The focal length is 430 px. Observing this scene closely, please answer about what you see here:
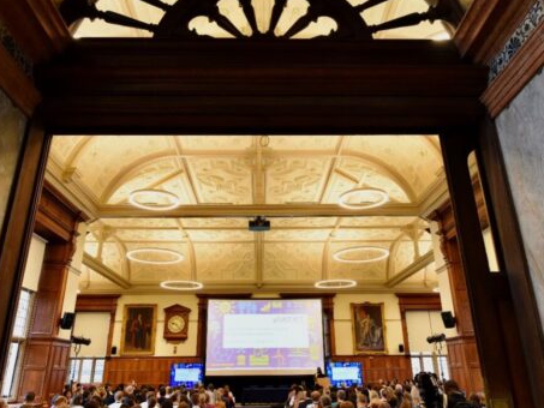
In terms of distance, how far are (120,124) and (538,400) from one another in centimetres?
270

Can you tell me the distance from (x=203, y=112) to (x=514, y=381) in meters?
2.24

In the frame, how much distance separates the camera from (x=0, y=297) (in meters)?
2.18

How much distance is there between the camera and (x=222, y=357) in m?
13.1

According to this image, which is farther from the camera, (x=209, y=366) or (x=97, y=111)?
(x=209, y=366)

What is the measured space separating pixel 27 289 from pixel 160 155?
3.10 meters

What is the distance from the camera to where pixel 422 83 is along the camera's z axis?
2650mm

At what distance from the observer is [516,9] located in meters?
2.26

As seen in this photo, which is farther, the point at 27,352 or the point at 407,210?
the point at 407,210

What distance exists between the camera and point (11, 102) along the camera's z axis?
233cm

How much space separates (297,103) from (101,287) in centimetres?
1380

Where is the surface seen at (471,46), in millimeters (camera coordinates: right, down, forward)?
(1201, -953, 2606)

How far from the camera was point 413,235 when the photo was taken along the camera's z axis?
1126 centimetres

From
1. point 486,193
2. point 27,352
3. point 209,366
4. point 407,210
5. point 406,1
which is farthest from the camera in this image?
point 209,366

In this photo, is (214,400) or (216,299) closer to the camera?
(214,400)

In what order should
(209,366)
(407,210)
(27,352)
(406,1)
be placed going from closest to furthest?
(406,1), (27,352), (407,210), (209,366)

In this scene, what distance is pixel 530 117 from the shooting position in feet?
7.19

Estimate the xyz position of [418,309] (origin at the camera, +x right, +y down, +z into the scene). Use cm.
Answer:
(506, 363, 1504)

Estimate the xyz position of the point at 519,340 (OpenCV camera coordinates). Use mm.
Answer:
(1272, 700, 2247)

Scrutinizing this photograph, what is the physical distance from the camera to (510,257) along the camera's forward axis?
7.65 ft

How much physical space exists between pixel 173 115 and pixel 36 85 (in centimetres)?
82

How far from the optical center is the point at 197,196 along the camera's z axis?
29.4ft

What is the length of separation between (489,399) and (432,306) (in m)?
13.9
